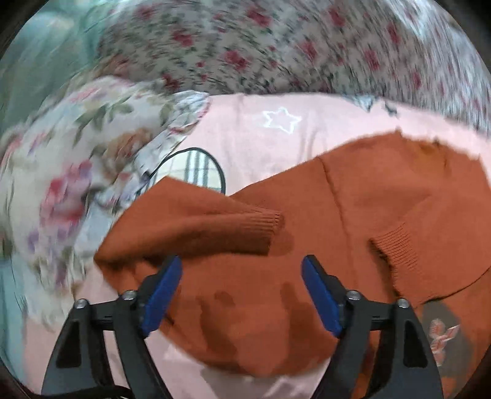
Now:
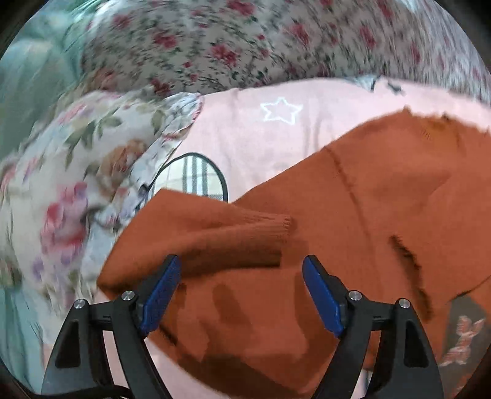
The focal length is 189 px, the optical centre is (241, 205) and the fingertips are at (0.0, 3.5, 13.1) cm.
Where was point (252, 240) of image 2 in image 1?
[246, 229]
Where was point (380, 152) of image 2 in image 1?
[367, 166]
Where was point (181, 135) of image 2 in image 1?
[187, 130]
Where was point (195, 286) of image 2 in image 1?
[192, 266]
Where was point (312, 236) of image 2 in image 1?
[298, 232]
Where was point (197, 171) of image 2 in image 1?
[199, 165]
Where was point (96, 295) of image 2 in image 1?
[90, 271]
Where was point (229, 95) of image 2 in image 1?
[235, 99]
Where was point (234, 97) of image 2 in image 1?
[240, 101]
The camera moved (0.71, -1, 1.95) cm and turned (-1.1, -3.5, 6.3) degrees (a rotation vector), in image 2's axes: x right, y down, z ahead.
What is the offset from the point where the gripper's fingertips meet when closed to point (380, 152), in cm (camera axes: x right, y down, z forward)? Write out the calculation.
In image 1: (367, 166)
Lens distortion: too large to triangulate
Depth ~ 15.3 cm
Right of the camera ~ 14.6 cm
Down from the camera ~ -5.5 cm
From the fingertips = (right, down, depth) - fingertips = (14.6, -5.5, 15.3) - (0.0, 3.5, 13.1) = (14.6, -9.0, 2.2) cm
Between the fingers? no
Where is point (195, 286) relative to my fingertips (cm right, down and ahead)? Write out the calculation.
In image 1: (192, 266)
Lens distortion: too large to triangulate
Depth ~ 14.0 cm
Right of the camera ~ -3.7 cm
Down from the camera ~ 6.6 cm
From the fingertips = (right, down, depth) - fingertips = (-3.7, 6.6, 14.0) - (0.0, 3.5, 13.1) = (-3.7, 3.1, 0.9) cm
Between the fingers? no
